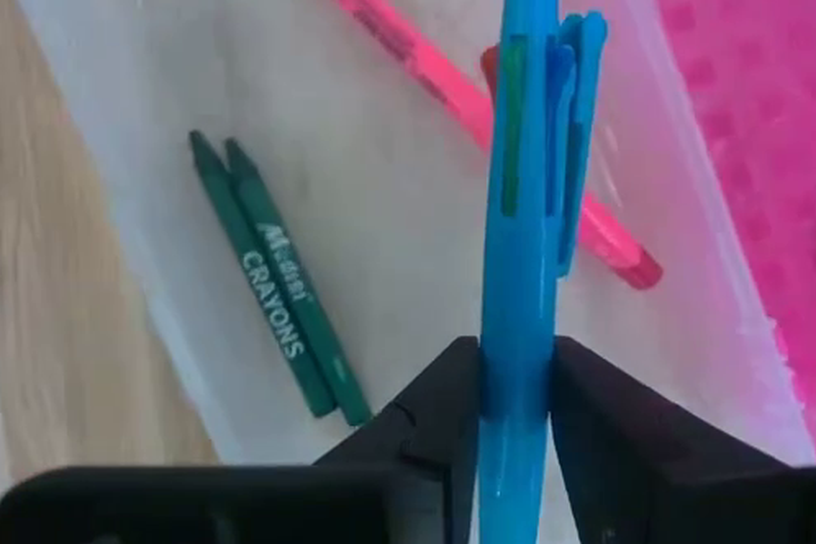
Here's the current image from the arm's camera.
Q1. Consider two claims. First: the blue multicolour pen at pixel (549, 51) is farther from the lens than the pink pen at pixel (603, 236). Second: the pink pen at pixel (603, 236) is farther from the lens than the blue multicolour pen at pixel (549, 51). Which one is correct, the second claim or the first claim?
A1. the second claim

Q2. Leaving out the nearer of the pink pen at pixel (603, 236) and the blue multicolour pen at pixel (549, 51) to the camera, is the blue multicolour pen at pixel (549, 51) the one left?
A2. no

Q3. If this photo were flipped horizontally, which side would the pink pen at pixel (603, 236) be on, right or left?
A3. left

